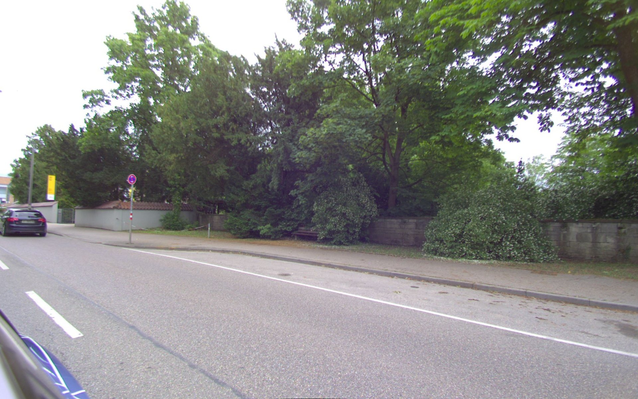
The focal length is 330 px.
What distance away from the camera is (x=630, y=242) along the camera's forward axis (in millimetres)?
10265

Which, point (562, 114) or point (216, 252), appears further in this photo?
point (562, 114)

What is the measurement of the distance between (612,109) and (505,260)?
21.6ft

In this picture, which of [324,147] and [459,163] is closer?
[324,147]

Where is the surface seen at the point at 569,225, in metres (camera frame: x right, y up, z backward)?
(8.66, -0.90, -11.24)

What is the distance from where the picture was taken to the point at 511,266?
9508 millimetres

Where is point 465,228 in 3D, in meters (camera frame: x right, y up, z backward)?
(4.96, -0.96, -10.84)

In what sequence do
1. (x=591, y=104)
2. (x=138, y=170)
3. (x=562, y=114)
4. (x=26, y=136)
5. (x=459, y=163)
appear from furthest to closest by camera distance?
(x=26, y=136) → (x=138, y=170) → (x=459, y=163) → (x=562, y=114) → (x=591, y=104)

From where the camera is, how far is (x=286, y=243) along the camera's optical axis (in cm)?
1554

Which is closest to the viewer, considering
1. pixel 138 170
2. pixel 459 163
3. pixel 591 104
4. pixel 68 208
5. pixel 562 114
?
pixel 591 104

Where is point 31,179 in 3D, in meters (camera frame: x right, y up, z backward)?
(-35.19, 2.36, -41.25)

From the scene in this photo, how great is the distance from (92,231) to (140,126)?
25.4ft

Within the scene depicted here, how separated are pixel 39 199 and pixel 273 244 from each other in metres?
48.4

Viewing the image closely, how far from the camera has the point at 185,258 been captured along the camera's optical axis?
10.8 metres

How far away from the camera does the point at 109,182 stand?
2261 cm

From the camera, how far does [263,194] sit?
17.7 meters

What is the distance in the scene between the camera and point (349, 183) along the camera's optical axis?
1507cm

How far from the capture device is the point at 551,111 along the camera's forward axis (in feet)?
36.4

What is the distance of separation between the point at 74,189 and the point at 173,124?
637 inches

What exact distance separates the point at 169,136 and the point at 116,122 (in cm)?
934

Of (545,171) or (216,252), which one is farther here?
(545,171)

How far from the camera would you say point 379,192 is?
17.7 metres

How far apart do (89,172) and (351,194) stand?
20024mm
